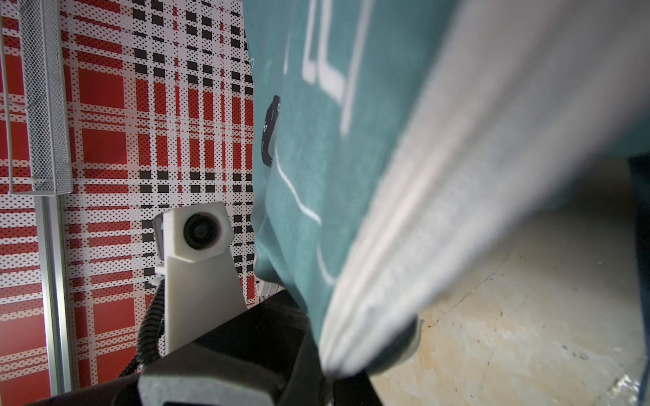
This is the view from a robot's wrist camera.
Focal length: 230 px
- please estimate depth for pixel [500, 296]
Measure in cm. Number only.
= 13.9
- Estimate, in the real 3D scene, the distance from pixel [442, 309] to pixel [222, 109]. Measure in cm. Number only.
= 65.8
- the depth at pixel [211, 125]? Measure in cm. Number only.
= 61.0
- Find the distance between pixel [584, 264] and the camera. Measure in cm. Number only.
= 10.9
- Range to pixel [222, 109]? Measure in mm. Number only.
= 622
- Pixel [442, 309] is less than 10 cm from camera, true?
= No.
